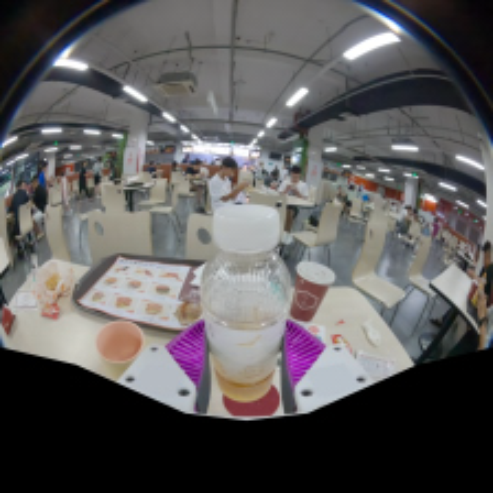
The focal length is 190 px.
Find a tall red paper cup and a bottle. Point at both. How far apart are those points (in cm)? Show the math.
Tall red paper cup: pixel (313, 280), depth ≈ 37.4 cm
Bottle: pixel (245, 289), depth ≈ 9.4 cm
Gap across the image ≈ 14.6 cm
Depth gap = 37.4 − 9.4 = 28.0 cm
Total distance = √(gap across the image² + depth gap²) = √(14.6² + 28.0²) = 31.6 cm
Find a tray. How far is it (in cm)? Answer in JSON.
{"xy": [97, 271], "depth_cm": 44.0}
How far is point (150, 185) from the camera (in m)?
2.705
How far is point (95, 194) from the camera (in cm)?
478.0
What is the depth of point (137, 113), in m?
4.744
